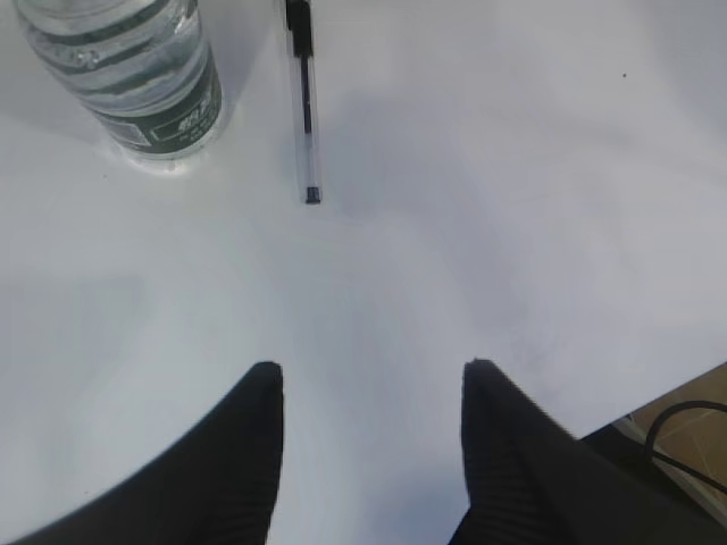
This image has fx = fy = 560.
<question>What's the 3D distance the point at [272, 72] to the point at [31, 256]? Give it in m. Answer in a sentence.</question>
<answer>A straight line from the point at [272, 72] to the point at [31, 256] would be 0.158m long.</answer>
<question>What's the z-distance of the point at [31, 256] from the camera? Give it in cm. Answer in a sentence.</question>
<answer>The camera sees the point at [31, 256] at a depth of 28.4cm.</answer>
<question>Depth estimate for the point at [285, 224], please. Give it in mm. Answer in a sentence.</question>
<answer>The estimated depth of the point at [285, 224] from the camera is 307mm.</answer>
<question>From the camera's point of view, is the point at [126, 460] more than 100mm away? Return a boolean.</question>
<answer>true</answer>
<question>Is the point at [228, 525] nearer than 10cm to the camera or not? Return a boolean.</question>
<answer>true</answer>
